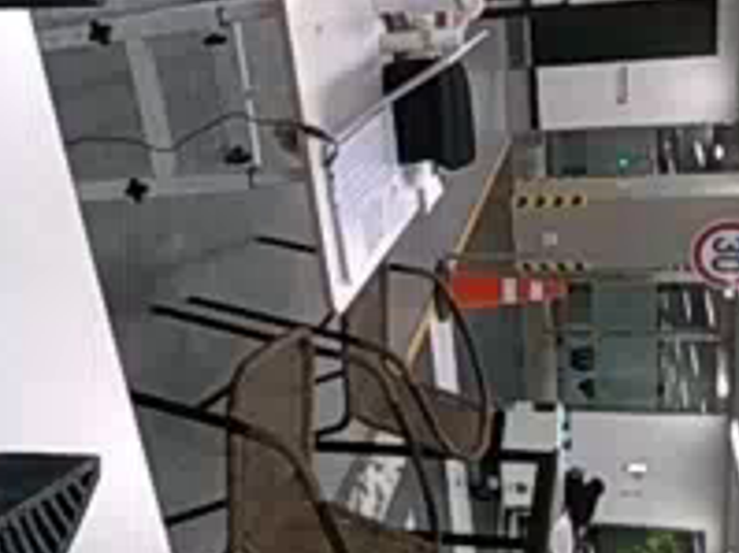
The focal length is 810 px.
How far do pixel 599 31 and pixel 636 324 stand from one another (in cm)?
332.5

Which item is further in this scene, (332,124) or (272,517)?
(272,517)

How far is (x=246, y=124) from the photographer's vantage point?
2461mm

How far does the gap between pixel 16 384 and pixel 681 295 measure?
30.471 ft

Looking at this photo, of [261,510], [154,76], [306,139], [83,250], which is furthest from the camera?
[261,510]

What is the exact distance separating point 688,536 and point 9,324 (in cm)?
967.0

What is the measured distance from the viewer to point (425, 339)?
16.628ft

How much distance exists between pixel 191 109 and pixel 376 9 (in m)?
0.867

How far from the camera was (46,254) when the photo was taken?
55.4 cm

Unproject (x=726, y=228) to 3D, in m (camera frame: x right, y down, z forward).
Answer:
(2.161, -0.295, 4.779)

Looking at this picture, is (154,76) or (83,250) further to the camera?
(154,76)

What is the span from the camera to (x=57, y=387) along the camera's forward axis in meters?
0.567

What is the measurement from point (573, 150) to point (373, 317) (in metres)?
7.605

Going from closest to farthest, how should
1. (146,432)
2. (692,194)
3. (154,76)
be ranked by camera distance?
(154,76) < (146,432) < (692,194)

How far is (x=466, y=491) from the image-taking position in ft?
19.757

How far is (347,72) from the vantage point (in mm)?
1345

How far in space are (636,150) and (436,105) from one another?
8.278 meters

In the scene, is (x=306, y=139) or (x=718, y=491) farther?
(x=718, y=491)

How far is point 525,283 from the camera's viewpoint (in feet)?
16.965

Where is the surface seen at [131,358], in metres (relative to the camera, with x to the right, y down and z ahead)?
(-0.585, 0.200, 2.021)

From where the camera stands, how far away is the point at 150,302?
6.880 ft

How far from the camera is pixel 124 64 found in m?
1.999

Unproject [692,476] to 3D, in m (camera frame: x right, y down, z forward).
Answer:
(3.568, 2.206, 8.856)
